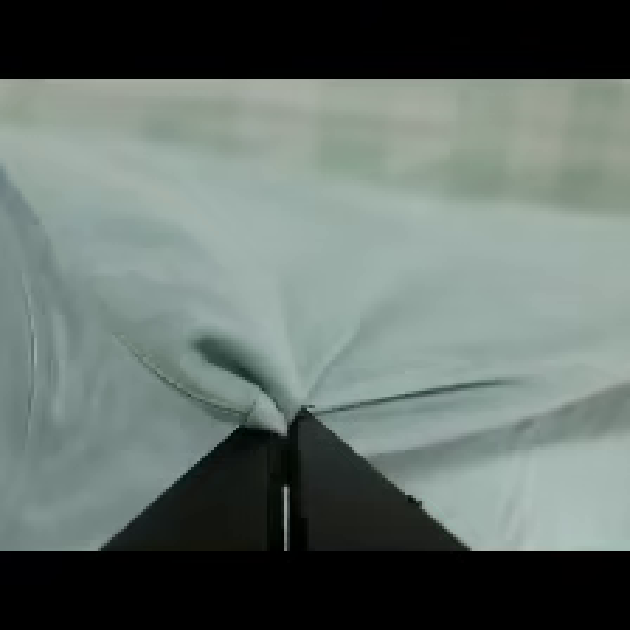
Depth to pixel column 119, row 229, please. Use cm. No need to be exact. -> 26 centimetres
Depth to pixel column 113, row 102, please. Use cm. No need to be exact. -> 25 centimetres
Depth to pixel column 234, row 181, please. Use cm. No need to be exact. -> 28 centimetres
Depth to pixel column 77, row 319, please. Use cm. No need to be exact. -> 27 centimetres
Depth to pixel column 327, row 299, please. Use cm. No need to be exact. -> 32 centimetres
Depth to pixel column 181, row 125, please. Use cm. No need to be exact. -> 26 centimetres
